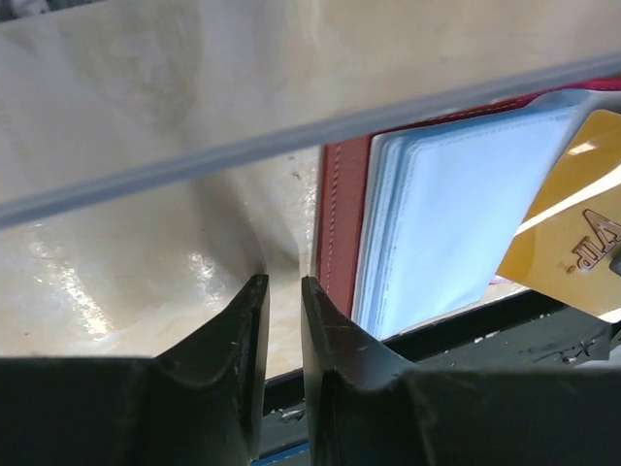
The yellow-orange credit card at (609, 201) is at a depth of fourteen centimetres.
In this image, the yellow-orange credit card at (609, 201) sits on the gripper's right.
